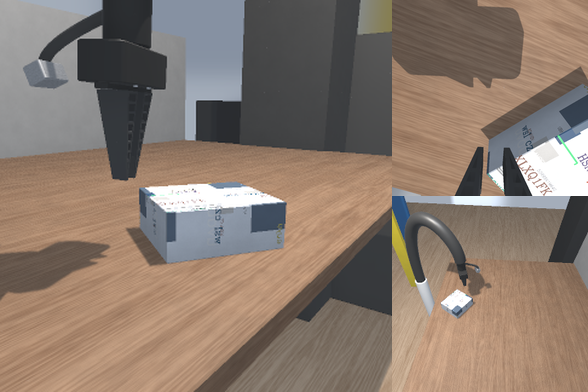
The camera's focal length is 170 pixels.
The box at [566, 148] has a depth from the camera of 169 millimetres.
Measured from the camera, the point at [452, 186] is 283 millimetres away.
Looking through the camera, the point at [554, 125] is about 179 millimetres away.
